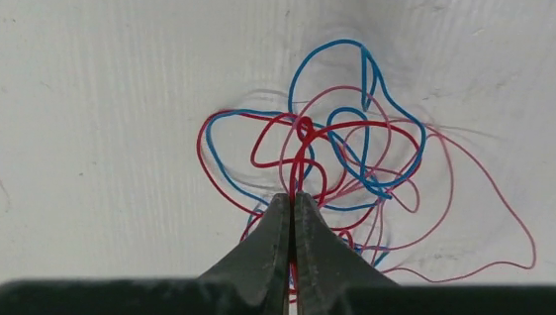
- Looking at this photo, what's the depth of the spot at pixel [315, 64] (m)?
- 0.209 meters
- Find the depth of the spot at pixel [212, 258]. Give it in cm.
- 30.9 centimeters
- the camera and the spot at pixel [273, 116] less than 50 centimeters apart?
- yes
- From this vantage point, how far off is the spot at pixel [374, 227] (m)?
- 0.260 meters
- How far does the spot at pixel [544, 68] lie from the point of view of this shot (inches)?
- 7.4 inches
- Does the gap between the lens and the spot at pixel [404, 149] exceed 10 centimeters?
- yes
